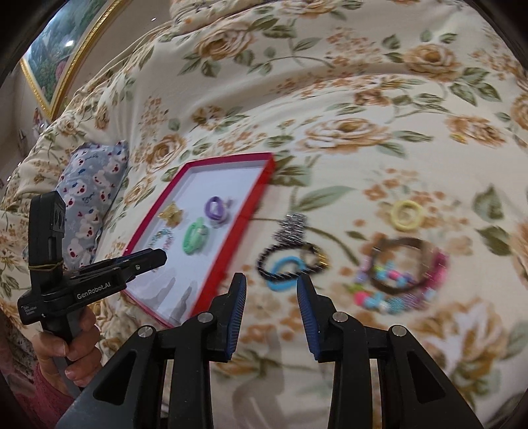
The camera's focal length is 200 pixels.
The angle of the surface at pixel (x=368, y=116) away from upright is 90°.
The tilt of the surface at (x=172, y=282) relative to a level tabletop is 3°.
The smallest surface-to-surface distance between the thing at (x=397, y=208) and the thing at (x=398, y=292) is 1 centimeter.
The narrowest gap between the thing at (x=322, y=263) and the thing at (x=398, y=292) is 3 centimeters.
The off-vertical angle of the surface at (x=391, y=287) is 78°.
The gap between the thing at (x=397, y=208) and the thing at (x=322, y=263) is 8 centimeters.
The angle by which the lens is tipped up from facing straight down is 45°.
